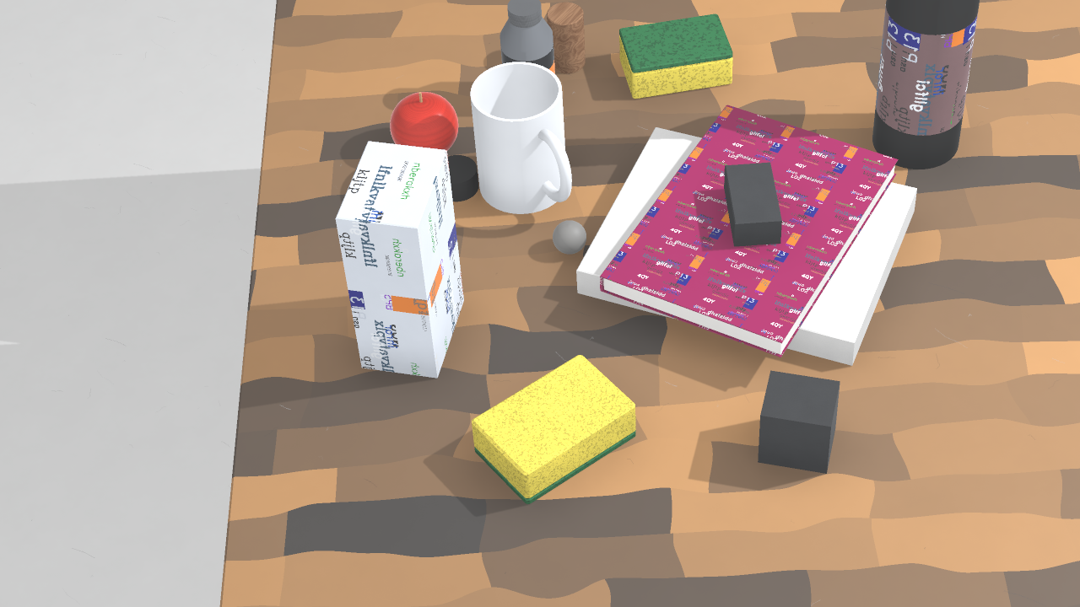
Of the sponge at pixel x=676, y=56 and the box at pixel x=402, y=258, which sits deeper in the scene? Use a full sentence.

When the sponge at pixel x=676, y=56 and the box at pixel x=402, y=258 are compared by camera distance, the farther is the sponge.

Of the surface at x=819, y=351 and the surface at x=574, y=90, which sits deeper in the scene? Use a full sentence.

When the surface at x=819, y=351 and the surface at x=574, y=90 are compared by camera distance, the farther is the surface at x=574, y=90.

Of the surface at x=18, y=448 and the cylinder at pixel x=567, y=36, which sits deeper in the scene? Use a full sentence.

When the surface at x=18, y=448 and the cylinder at pixel x=567, y=36 are compared by camera distance, the farther is the surface at x=18, y=448.

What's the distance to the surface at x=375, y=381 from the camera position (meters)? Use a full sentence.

Relative to the camera, the surface at x=375, y=381 sits at a depth of 1.55 meters.

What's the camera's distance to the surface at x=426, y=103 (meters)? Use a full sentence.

The depth of the surface at x=426, y=103 is 1.70 meters.

